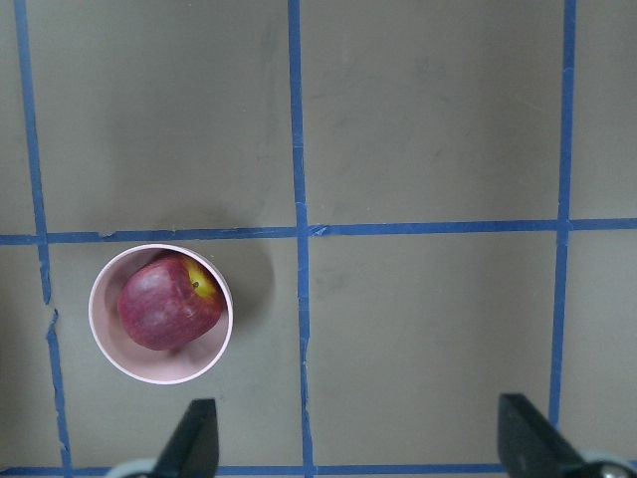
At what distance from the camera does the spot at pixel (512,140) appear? Approximately 40.5cm.
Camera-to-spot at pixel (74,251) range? I'd estimate 43.1cm.
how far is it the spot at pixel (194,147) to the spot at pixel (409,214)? Best guess: 20.2cm.
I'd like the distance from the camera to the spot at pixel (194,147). I'd estimate 41.3cm.
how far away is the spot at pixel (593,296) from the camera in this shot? About 42.2cm from the camera.
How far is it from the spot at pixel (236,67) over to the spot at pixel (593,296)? roughly 38.2cm
